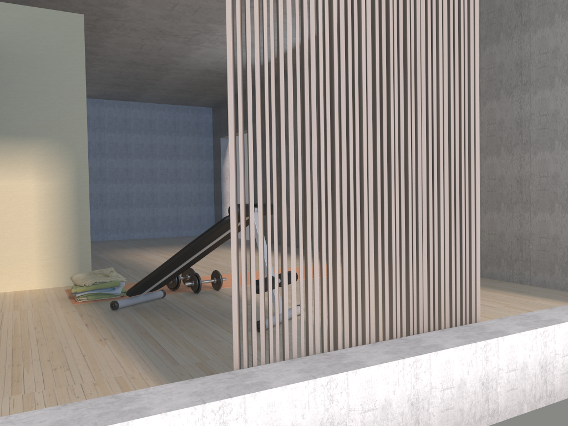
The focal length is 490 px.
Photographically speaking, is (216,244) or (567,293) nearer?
(216,244)

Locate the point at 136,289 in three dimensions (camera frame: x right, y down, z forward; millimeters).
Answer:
(-1047, 540, 3484)

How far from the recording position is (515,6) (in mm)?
4211

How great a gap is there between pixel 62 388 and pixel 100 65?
20.2 ft

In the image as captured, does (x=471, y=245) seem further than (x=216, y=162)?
No

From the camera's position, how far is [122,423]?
115cm

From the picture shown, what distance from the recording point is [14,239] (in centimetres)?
433

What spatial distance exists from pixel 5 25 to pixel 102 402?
4.15 m

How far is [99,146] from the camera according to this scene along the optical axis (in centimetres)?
962

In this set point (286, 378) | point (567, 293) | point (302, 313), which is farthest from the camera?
point (567, 293)

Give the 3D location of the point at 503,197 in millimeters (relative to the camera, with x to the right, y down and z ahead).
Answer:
(1951, -140, 4363)

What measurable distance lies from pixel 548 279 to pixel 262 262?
3.35 metres

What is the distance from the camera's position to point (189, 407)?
1232mm

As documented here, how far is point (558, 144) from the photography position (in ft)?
12.8

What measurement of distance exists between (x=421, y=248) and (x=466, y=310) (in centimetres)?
37

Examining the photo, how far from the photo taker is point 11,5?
429 centimetres

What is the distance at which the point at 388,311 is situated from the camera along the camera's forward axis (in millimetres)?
1799

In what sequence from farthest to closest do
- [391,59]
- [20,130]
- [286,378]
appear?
[20,130] → [391,59] → [286,378]

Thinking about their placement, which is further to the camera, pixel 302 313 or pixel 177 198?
pixel 177 198

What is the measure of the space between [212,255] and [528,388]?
5240 mm

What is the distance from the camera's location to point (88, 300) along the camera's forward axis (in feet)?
12.6

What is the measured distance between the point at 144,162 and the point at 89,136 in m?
1.16

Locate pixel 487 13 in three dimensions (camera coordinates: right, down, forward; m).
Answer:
(1.85, -1.81, 4.45)
